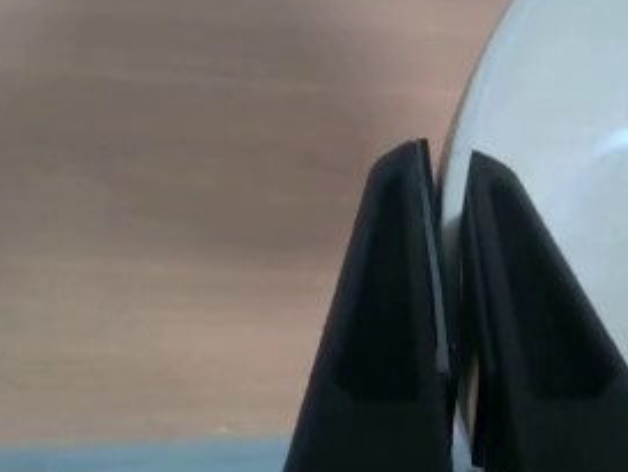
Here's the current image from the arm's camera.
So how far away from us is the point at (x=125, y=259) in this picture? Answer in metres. Approx. 0.312 metres
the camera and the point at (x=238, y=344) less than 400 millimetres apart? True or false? True
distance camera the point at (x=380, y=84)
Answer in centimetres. Approx. 34.3 centimetres
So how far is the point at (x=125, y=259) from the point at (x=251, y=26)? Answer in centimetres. Approx. 12.0 centimetres
